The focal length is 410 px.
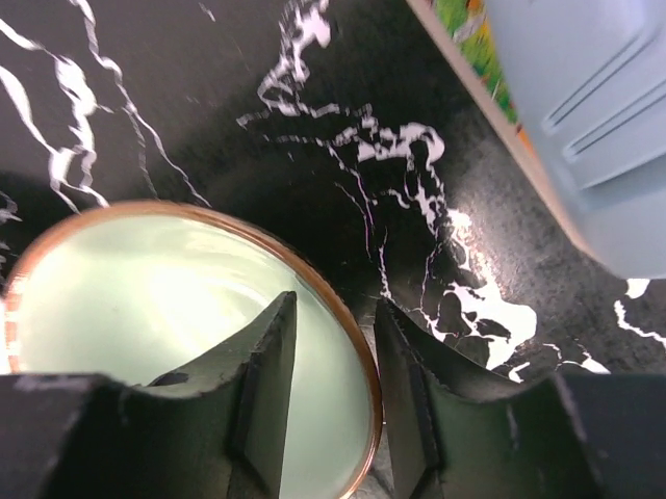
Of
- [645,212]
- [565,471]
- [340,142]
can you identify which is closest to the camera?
[565,471]

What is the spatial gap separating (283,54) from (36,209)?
13.3 centimetres

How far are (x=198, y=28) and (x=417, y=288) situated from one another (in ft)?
0.425

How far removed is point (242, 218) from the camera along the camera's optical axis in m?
0.169

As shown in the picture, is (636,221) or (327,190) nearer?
(636,221)

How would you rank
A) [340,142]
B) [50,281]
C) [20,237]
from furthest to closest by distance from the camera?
1. [20,237]
2. [340,142]
3. [50,281]

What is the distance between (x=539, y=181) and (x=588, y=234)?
70mm

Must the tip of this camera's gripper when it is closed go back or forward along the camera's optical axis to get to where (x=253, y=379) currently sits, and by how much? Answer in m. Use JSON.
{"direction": "back", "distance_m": 0.069}

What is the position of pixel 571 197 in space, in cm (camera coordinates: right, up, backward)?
(4.6, 1.1, -7.9)

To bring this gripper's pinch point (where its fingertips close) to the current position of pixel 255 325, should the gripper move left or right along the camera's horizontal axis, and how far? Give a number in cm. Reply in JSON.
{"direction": "left", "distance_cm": 2.1}

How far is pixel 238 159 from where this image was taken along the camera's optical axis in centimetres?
16.1

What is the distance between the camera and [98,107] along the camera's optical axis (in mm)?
163

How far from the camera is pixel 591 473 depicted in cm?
2.9

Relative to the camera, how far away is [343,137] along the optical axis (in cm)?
15.2

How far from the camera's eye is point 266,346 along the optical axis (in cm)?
9.7

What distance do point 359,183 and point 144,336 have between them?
10.5 cm

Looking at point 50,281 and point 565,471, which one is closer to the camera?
point 565,471

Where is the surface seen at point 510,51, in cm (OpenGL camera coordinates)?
(3.4, 4.0, -7.9)

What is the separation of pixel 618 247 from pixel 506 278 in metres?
0.088

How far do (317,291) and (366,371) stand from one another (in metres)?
0.028

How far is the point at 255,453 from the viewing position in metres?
0.080

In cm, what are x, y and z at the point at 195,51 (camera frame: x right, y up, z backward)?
(-5.3, 7.6, -15.1)

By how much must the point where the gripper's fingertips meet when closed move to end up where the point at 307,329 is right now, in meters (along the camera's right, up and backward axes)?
(-0.009, -0.009, -0.006)

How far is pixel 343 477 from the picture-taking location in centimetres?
12.9

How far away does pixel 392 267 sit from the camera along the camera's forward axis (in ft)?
0.543

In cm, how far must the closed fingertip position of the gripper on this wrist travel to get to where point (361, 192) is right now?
4.5

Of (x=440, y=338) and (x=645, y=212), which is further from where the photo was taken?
(x=440, y=338)
